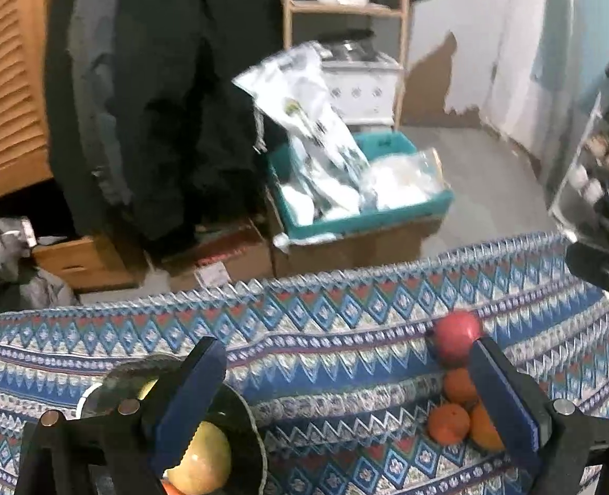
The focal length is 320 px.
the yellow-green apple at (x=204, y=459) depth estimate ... 24 cm
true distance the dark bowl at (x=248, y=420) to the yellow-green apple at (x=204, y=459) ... 6 cm
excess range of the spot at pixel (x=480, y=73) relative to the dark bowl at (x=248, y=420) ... 118 cm
